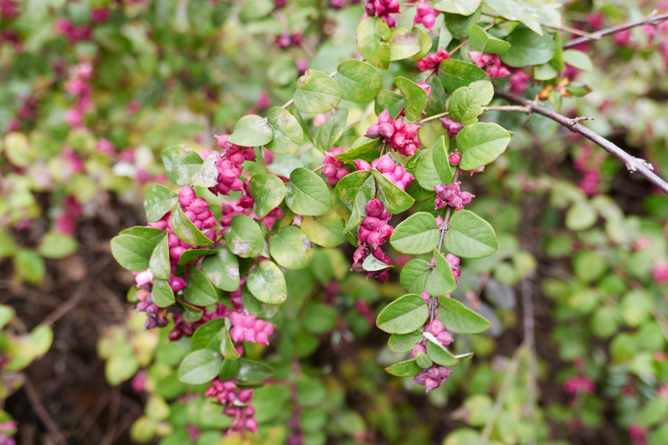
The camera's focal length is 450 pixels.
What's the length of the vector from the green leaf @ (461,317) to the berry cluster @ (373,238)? Roughly 4.9 cm
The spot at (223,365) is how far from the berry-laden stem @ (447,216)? Roughly 12.9 cm
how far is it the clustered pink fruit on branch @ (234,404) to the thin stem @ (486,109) Roughly 19.3 cm
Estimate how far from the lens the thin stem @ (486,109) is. Roughly 20.6 cm
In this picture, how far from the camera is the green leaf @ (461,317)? Roughly 18.8 cm
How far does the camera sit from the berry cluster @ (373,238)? Roughly 19.0 cm
